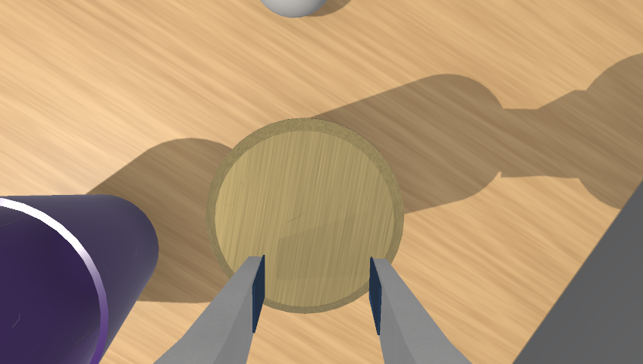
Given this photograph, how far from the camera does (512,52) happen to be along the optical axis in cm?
27.2

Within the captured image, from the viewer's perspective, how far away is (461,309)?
0.289m

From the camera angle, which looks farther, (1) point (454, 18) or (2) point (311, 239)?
(1) point (454, 18)

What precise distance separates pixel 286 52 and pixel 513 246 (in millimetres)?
171

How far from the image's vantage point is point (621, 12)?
0.882 feet

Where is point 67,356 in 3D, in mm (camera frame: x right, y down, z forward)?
(-118, 81, 228)

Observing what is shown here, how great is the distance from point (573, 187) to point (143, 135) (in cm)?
24.6

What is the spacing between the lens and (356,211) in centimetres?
15.9

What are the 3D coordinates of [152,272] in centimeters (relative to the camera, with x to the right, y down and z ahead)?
(-9.7, 5.2, 28.2)

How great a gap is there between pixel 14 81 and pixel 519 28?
281mm

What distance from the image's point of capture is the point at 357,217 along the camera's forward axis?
159mm

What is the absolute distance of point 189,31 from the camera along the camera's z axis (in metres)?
0.271

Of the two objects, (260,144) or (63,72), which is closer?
(260,144)

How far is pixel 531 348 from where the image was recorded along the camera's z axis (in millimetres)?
865

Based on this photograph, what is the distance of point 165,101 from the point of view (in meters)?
0.275

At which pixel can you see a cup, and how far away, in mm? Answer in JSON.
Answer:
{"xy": [61, 280], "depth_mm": 281}

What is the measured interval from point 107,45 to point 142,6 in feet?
0.096

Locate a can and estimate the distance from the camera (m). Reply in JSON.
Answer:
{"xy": [305, 212], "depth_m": 0.159}
